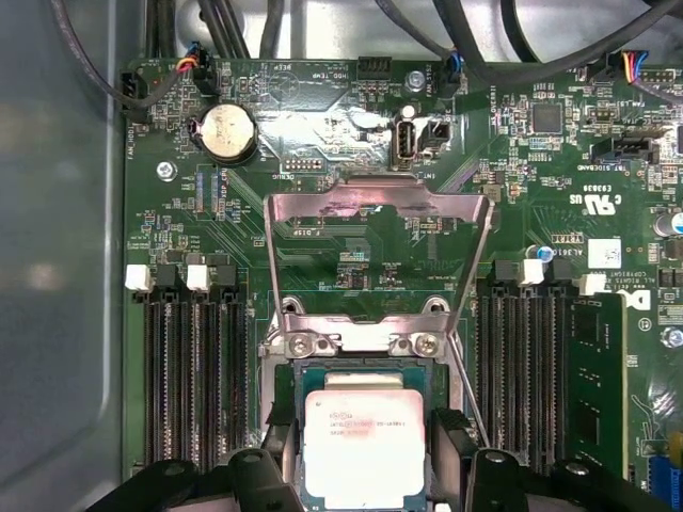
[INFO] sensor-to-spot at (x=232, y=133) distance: 0.155 metres
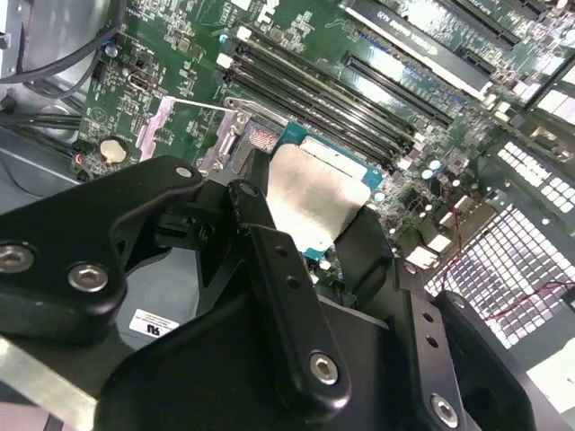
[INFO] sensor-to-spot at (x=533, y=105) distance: 0.255 metres
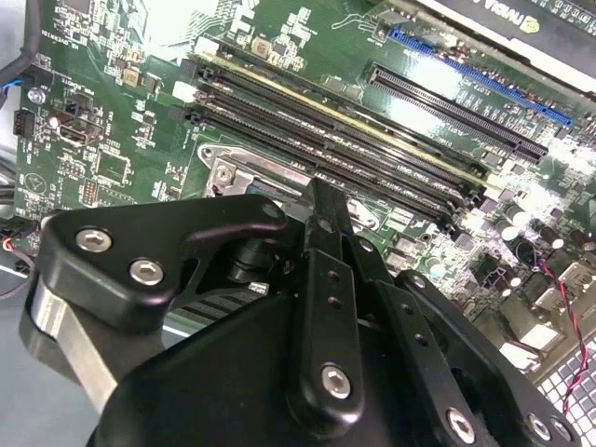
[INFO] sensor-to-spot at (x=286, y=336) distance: 0.078 metres
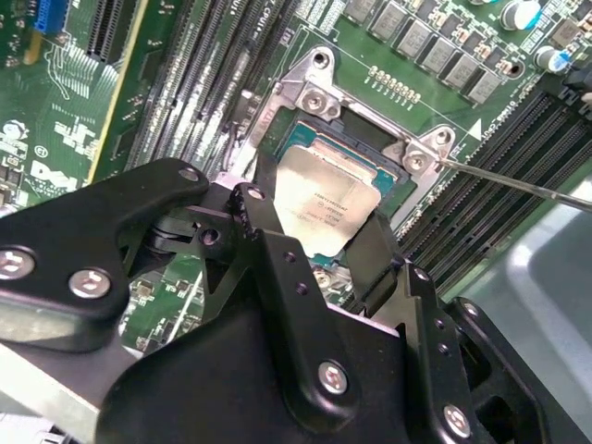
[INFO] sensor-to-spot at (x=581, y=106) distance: 0.126 metres
